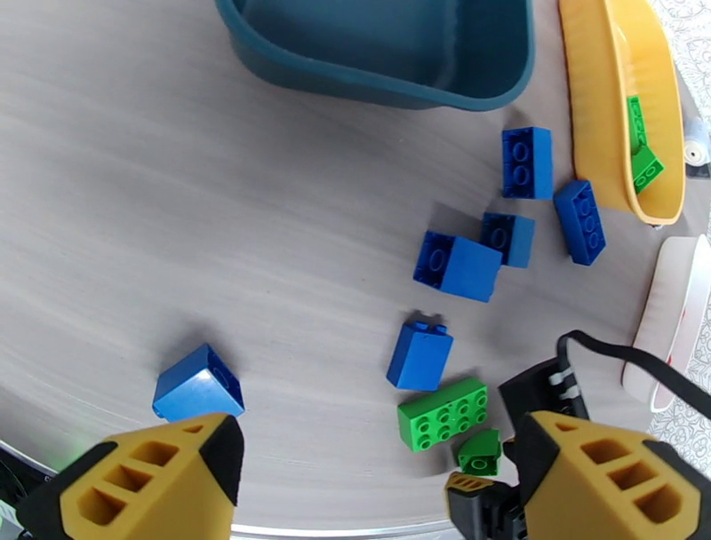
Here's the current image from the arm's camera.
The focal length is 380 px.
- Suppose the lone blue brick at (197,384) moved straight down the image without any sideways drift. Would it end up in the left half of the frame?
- Yes.
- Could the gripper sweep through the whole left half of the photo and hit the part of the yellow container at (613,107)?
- No.
